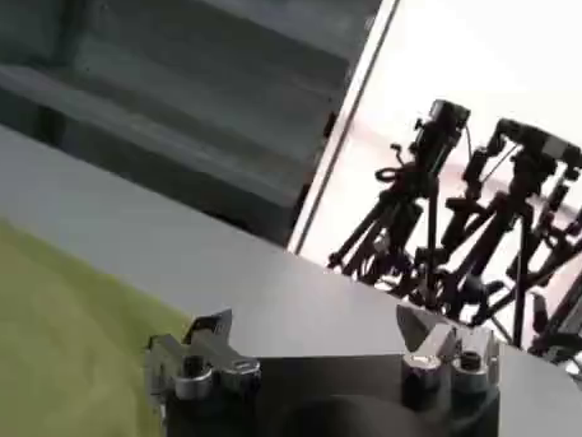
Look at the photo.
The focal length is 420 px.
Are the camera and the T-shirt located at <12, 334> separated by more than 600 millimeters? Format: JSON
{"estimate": false}
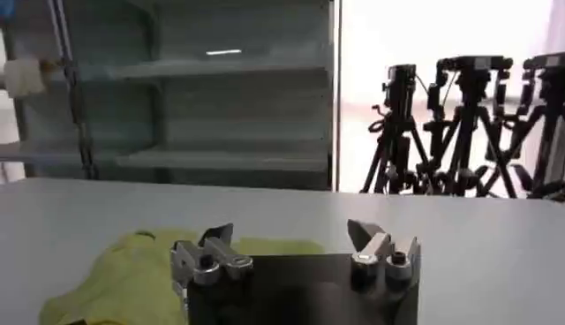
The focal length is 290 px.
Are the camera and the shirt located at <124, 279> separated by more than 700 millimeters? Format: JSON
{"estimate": false}
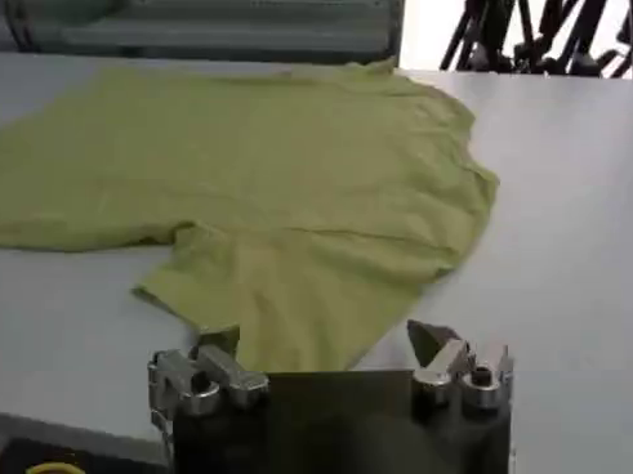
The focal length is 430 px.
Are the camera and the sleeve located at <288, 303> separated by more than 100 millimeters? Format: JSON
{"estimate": true}
